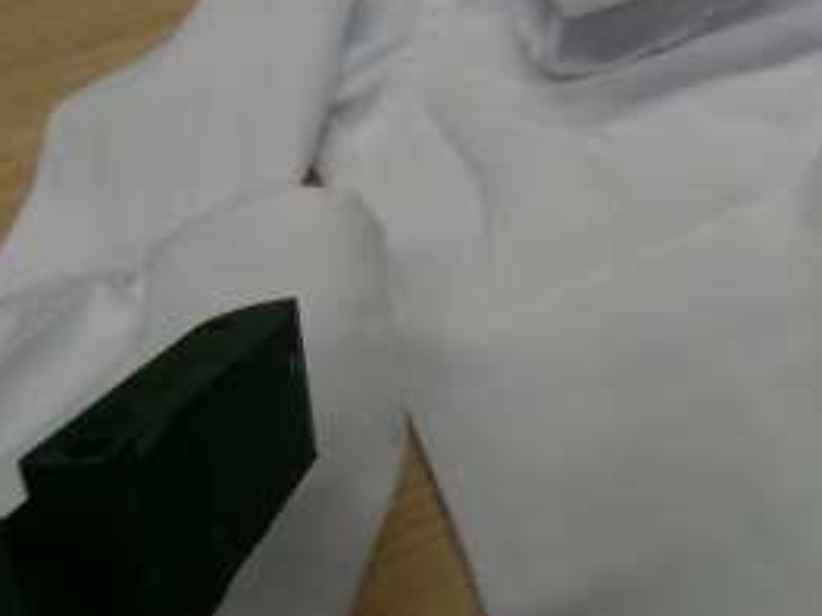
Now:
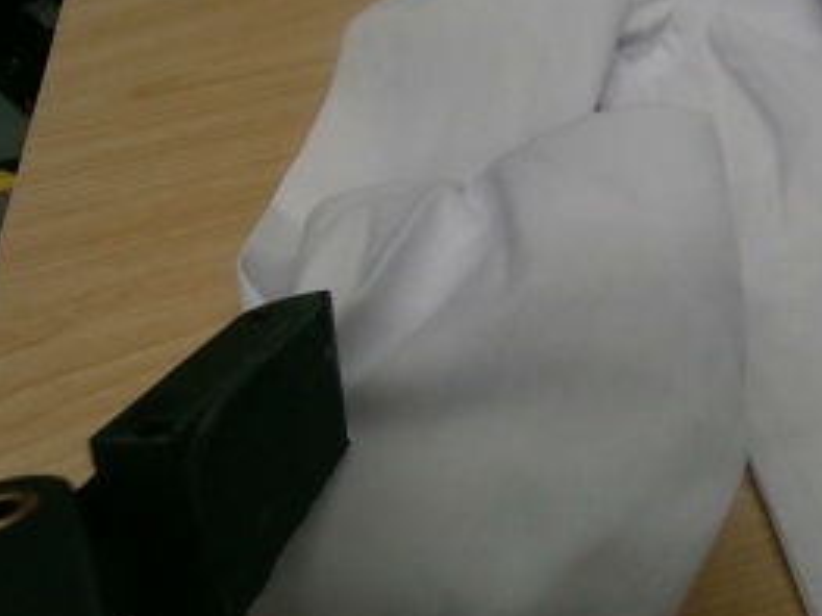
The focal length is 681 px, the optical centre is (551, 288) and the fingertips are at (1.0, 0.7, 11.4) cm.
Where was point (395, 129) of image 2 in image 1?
[105, 217]
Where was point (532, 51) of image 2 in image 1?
[235, 129]
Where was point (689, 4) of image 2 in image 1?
[402, 67]
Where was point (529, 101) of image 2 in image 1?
[233, 180]
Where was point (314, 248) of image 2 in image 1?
out of view
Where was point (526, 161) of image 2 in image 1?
[175, 248]
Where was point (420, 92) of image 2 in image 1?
[127, 178]
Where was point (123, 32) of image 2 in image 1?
out of view
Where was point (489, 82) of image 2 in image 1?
[194, 164]
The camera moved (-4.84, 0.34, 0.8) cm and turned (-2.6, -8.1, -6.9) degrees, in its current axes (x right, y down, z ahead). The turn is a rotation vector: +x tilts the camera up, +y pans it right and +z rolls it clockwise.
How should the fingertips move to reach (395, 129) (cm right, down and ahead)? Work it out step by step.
Same point in image 1: (105, 217)
Lens distortion: small
Without the rotation = (105, 217) rotated by (2.6, 8.1, 6.9) degrees = (241, 148)
Disparity in x = 241 - 395 = -154 px
Pixels from centre = 241 - 551 = -310 px
Depth = (focal length × move right - pixels from centre × move ahead) / disparity = (681 × (-4.84) - (-310) × 0.8) / (-154) = (-3296.04 - (-248)) / (-154) = -3048.04 / (-154) = 19.8 cm
Right of the camera = (x - centre x) × depth / focal length = (395 - 551) × 19.8 / 681 = -4.5 cm
Down from the camera = (y - centre y) × depth / focal length = (129 - 288) × 19.8 / 681 = -4.6 cm
Offset = (right, down, depth) - fingertips = (-4.5, -4.6, 19.8) - (1.0, 0.7, 11.4) = (-5.5, -5.3, 8.4) cm
Between the fingers? no
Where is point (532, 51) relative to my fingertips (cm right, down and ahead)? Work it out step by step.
Same point in image 1: (235, 129)
Lens distortion: small
Without the rotation = (235, 129) rotated by (2.6, 8.1, 6.9) degrees = (364, 75)
Disparity in x = 364 - 532 = -168 px
Pixels from centre = 364 - 551 = -187 px
Depth = (focal length × move right - pixels from centre × move ahead) / disparity = (681 × (-4.84) - (-187) × 0.8) / (-168) = (-3296.04 - (-149.6)) / (-168) = -3146.44 / (-168) = 18.7 cm
Right of the camera = (x - centre x) × depth / focal length = (532 - 551) × 18.7 / 681 = -0.5 cm
Down from the camera = (y - centre y) × depth / focal length = (51 - 288) × 18.7 / 681 = -6.5 cm
Offset = (right, down, depth) - fingertips = (-0.5, -6.5, 18.7) - (1.0, 0.7, 11.4) = (-1.5, -7.2, 7.3) cm
Between the fingers? no
